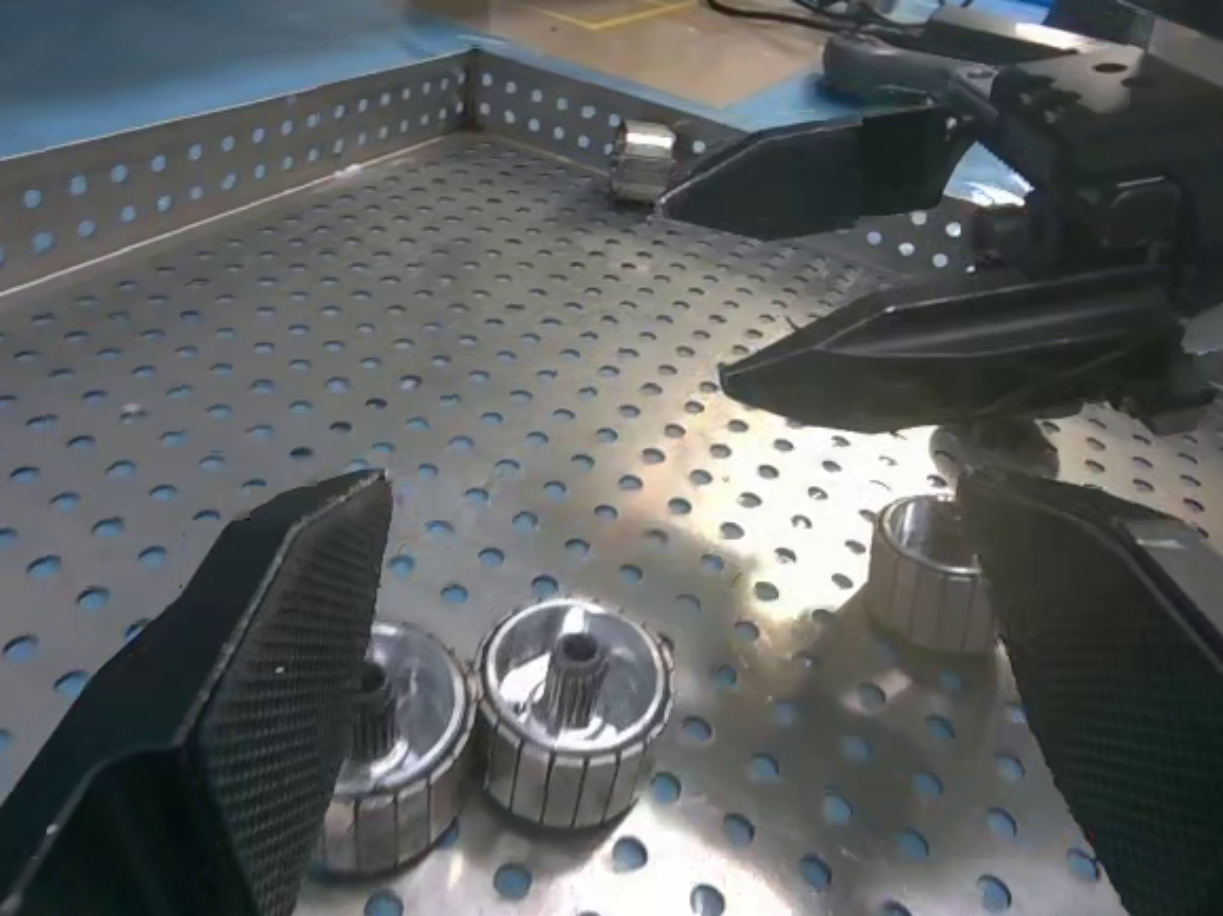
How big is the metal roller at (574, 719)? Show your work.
Actual size ≈ 3.9 cm
Opposite edges: (574, 601), (574, 828)
Apparent size = 828 − 601 = 227 px
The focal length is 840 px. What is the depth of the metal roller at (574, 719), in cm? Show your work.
Depth = focal length × actual size ÷ apparent size = 840 × 3.9 ÷ 227 = 14.4 cm
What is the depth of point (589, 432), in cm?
23.6
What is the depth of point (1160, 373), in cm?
15.3
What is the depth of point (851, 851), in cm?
14.7
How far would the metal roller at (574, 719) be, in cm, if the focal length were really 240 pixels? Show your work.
Depth = focal length × actual size ÷ apparent size = 240 × 3.9 ÷ 227 = 4.1 cm
